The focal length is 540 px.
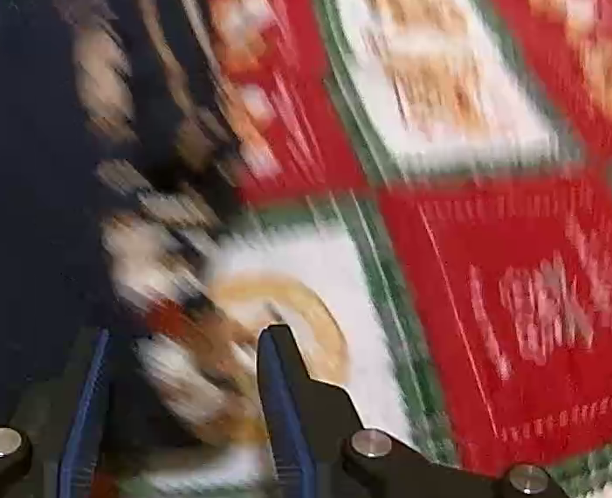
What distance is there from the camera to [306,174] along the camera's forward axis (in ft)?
0.617

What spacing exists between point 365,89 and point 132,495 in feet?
0.557

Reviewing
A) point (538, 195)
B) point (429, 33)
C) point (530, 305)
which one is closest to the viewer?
point (530, 305)

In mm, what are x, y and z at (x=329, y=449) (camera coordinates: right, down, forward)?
(5, 32, 83)

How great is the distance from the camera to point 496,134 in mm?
198

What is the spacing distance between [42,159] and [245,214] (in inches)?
2.86

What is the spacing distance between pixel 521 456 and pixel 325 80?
0.158 metres

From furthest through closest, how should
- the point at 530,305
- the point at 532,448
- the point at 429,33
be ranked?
the point at 429,33 → the point at 530,305 → the point at 532,448

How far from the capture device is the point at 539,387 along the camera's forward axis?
0.478 ft

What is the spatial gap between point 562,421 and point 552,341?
0.083 ft

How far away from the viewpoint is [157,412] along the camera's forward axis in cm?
12.5

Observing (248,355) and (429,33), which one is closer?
(248,355)

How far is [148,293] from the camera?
0.139m

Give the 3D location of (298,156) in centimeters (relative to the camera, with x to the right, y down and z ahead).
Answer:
(-0.2, -3.3, 19.3)

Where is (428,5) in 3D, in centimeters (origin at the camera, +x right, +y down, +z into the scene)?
(6.6, -11.7, 24.3)

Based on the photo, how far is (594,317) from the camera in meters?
0.156

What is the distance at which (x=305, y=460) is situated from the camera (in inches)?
3.18

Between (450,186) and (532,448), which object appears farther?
(450,186)

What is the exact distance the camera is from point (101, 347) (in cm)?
10.3

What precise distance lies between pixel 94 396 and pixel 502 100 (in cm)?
19.1

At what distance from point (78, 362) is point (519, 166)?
6.45 inches

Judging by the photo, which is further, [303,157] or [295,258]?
[303,157]

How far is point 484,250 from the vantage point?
0.559 ft
